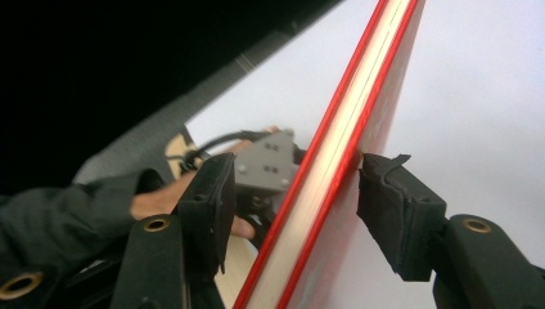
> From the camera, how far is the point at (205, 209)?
Looks like 69 millimetres.
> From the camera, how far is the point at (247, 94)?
Looks like 454 millimetres.
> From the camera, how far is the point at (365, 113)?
Looks like 84 millimetres.
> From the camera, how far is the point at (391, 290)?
Looks like 260 millimetres.
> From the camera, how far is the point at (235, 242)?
Looks like 363 millimetres.
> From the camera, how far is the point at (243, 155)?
Looks like 218 millimetres.
